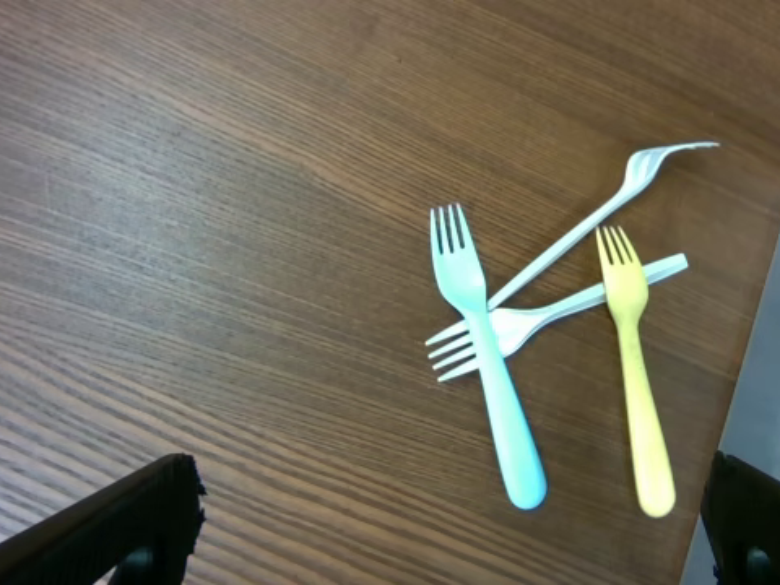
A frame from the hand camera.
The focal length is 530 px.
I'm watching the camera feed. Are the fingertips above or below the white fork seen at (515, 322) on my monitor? The fingertips appear below the white fork seen at (515, 322) in the image.
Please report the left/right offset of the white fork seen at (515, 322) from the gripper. The lateral move that lines the hand up with the white fork seen at (515, 322) is 3.2 centimetres right.
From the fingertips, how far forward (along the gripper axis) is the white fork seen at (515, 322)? The gripper's remaining advance to be level with the white fork seen at (515, 322) is 16.8 centimetres.
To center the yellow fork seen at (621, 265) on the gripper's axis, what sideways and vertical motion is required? To line the gripper up with the yellow fork seen at (621, 265) in its own frame, it should move 9.2 centimetres right and 4.1 centimetres down.
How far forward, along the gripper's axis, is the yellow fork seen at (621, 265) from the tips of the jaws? Measured along the approach axis, the fingertips are short of the yellow fork seen at (621, 265) by 19.6 centimetres.
